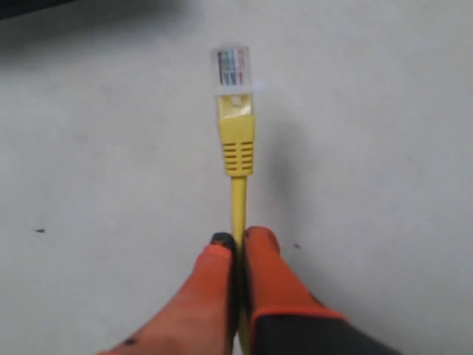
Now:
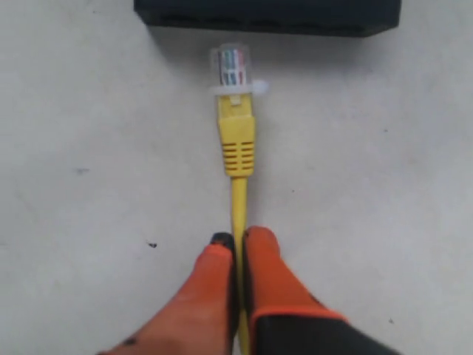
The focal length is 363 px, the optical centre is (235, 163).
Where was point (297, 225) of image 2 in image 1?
[171, 179]
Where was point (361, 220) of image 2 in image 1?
hidden
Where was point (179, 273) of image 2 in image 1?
[72, 252]
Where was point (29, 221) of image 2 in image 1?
out of view
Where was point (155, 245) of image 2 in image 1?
[41, 231]
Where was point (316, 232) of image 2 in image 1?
[192, 180]
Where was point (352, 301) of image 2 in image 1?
hidden
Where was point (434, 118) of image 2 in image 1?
[271, 37]
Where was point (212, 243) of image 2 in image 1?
on the gripper
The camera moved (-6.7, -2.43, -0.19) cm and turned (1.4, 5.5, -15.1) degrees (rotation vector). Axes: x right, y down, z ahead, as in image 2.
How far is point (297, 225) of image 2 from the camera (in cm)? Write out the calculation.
Match in image 1: (171, 179)
Lens distortion: small
Without the rotation = (171, 179) rotated by (-1.4, -5.5, 15.1) degrees = (131, 166)
Disparity in x = 131 - 297 = -166 px
Pixels from centre = 131 - 235 = -104 px
Depth = (focal length * move right - pixels from centre * move ahead) / disparity = (363 * (-6.7) - (-104) * (-0.19)) / (-166) = (-2432.1 - 19.76) / (-166) = -2451.86 / (-166) = 14.8 cm
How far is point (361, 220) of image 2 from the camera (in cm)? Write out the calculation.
Match in image 1: hidden, so can't triangulate
Depth ~ 15.1 cm
